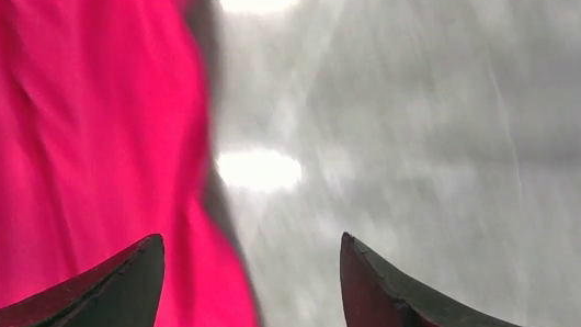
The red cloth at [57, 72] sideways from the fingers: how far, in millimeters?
116 left
